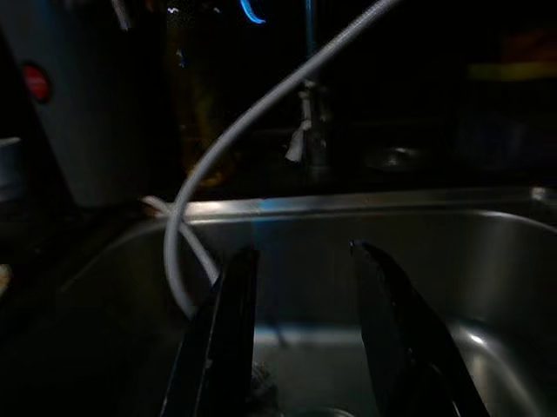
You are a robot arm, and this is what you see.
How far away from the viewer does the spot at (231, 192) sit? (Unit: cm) 45.4 cm
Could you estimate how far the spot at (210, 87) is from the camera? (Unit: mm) 433 mm
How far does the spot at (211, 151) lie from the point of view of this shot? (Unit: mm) 331 mm
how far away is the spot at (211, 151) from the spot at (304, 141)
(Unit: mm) 138 mm
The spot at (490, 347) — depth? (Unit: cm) 40.1 cm
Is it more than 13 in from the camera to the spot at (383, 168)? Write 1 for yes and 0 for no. 1
